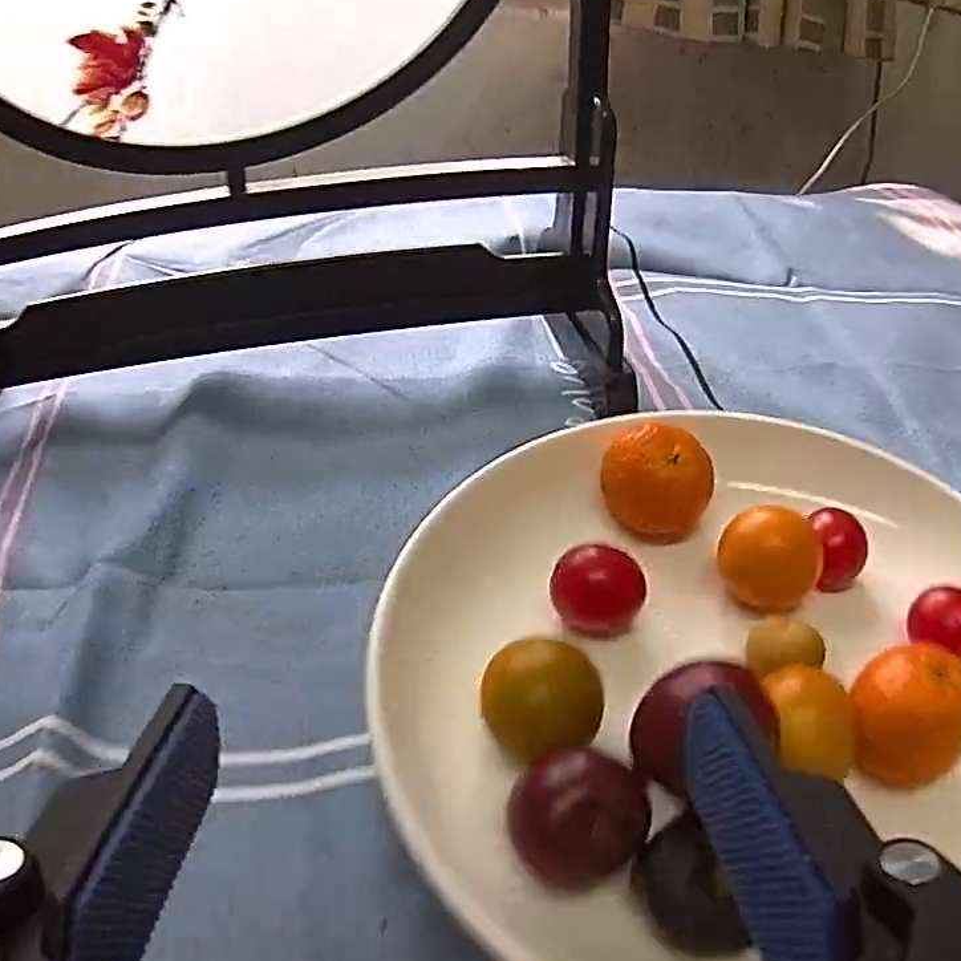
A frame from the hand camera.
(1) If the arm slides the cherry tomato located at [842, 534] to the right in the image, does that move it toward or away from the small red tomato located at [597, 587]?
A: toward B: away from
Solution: B
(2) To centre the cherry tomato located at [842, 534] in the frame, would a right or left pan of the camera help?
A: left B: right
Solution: B
